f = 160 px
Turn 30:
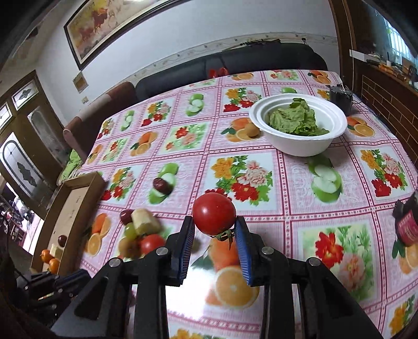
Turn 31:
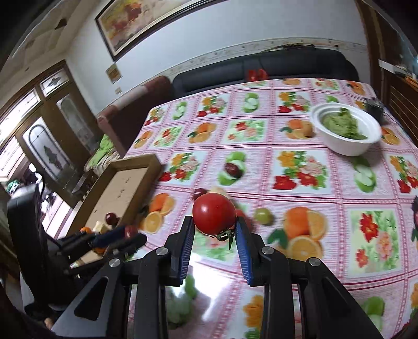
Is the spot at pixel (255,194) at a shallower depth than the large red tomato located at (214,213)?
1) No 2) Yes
1
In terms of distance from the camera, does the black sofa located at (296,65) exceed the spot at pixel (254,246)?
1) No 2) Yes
2
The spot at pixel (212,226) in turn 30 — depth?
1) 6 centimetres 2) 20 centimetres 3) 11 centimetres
3
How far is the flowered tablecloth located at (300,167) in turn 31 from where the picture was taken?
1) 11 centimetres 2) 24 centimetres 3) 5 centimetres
2
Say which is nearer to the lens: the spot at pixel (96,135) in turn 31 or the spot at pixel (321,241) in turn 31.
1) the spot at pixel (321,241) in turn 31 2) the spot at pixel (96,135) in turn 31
1
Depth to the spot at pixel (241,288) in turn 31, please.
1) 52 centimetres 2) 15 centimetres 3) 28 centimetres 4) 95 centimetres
2
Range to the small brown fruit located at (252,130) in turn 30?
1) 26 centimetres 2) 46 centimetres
1
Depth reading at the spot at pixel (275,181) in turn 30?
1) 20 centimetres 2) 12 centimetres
1
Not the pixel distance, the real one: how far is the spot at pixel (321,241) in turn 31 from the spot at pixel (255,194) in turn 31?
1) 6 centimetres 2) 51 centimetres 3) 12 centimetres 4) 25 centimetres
3
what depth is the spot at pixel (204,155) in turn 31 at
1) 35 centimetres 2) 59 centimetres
1
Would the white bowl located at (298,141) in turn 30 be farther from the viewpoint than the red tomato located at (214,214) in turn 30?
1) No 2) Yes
2
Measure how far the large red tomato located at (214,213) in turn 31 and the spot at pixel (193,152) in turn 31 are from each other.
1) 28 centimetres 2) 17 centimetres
1
